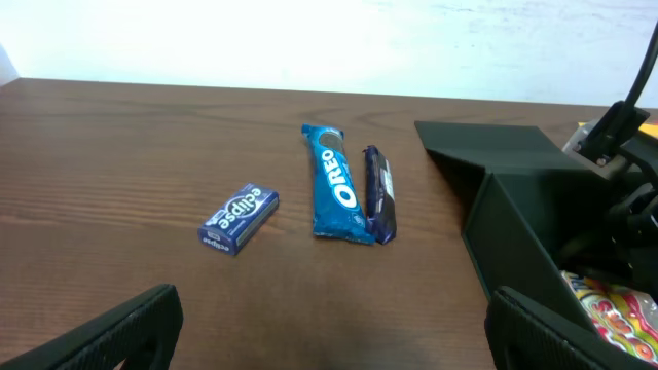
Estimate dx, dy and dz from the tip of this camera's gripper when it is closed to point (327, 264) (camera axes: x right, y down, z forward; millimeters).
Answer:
(-3, 37, 203)

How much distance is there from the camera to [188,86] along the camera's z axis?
23.31 inches

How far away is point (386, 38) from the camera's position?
1.901ft

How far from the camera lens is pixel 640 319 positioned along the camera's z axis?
0.800 feet

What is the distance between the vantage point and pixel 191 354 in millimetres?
231

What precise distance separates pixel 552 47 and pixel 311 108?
0.45m

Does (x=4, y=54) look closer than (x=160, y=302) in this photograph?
No

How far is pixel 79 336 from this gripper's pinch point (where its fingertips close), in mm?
57

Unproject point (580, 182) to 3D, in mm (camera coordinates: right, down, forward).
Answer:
(217, -3, 289)

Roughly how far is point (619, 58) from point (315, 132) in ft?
1.98

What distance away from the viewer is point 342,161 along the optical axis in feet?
1.17

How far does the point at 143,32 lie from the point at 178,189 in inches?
14.36

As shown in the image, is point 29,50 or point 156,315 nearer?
point 156,315

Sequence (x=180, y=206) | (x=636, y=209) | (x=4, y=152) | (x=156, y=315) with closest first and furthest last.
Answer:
1. (x=156, y=315)
2. (x=636, y=209)
3. (x=180, y=206)
4. (x=4, y=152)

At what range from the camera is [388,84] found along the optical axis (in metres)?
0.62

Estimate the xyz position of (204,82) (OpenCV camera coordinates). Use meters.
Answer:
(-0.236, -0.190, 0.614)

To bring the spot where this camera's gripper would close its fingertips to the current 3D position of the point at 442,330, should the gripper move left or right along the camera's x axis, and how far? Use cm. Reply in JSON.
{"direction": "right", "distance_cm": 8.6}

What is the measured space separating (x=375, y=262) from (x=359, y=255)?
0.02m

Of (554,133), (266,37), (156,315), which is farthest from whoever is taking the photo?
(266,37)

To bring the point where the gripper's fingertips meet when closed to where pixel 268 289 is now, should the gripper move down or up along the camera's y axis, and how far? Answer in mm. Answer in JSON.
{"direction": "down", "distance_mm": 52}

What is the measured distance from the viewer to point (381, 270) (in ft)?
0.97

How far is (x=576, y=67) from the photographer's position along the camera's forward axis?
0.61m

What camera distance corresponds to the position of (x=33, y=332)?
0.24 meters

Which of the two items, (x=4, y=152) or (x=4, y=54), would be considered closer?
(x=4, y=152)

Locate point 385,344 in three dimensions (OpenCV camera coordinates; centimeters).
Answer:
(3.9, 11.7, 24.4)

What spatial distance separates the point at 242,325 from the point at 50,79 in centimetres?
62.1

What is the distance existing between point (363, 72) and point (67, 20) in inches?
20.04
